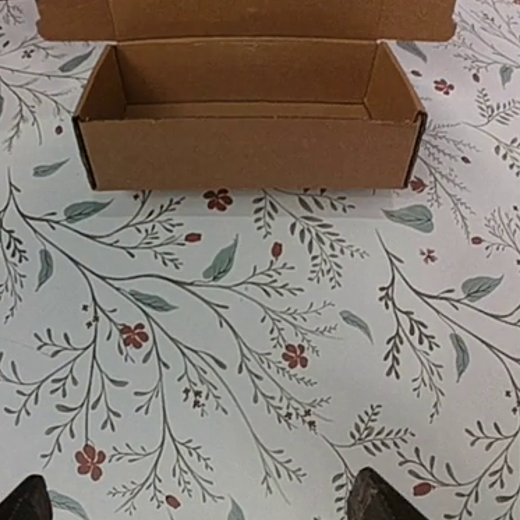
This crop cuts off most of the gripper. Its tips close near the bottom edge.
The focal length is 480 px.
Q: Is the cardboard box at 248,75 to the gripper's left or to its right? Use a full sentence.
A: The cardboard box at 248,75 is positioned to the gripper's right.
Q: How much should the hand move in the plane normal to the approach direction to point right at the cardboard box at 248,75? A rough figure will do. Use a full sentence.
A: The alignment correction needed for the cardboard box at 248,75 in the gripper frame is 1 inch right and 3 inches up.
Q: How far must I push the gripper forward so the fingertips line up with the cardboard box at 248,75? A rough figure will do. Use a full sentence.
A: Only counting the approach direction, the cardboard box at 248,75 is forward of the fingertip plane by 10 inches.
